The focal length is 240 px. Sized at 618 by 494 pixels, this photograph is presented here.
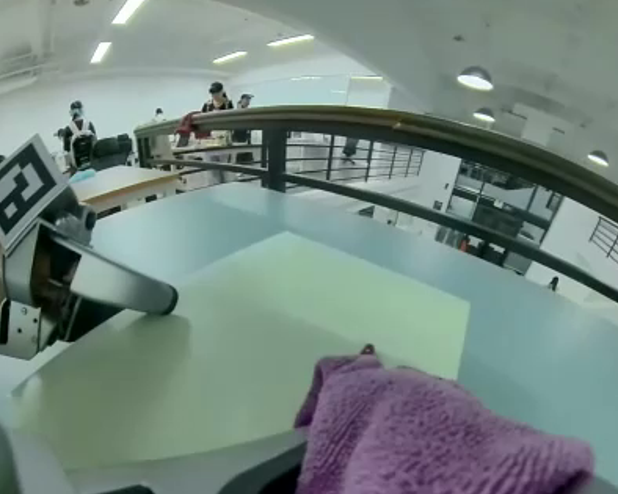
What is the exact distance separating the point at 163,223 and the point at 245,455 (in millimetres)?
567

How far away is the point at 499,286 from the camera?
0.34 meters

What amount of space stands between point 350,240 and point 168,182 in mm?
1026

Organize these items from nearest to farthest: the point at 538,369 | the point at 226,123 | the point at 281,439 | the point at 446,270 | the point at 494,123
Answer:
1. the point at 281,439
2. the point at 538,369
3. the point at 446,270
4. the point at 226,123
5. the point at 494,123

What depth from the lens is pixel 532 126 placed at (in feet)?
12.86

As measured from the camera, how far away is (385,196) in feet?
2.23

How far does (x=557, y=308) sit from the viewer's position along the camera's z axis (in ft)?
0.90

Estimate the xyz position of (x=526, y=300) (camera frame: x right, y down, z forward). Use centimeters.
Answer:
(37.1, 7.4, 29.5)

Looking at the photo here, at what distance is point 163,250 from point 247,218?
0.20 metres

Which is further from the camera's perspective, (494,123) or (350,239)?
(494,123)

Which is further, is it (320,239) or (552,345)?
(320,239)

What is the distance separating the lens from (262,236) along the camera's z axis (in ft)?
1.56

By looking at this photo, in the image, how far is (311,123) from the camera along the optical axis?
0.74 metres

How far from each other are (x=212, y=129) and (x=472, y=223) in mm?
1124

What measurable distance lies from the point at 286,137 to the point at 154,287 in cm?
82.2

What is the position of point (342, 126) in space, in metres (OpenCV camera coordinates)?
(0.085, -0.352, 0.675)

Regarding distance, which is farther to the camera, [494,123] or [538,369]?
[494,123]

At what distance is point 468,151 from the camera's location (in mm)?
485

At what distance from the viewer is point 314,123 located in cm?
72.9

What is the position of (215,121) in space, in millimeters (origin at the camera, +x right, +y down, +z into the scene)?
(-416, -553, 1029)

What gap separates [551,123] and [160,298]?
22.863 feet

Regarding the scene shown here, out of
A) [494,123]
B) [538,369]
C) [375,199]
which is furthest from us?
[494,123]

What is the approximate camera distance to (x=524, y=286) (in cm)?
34.0
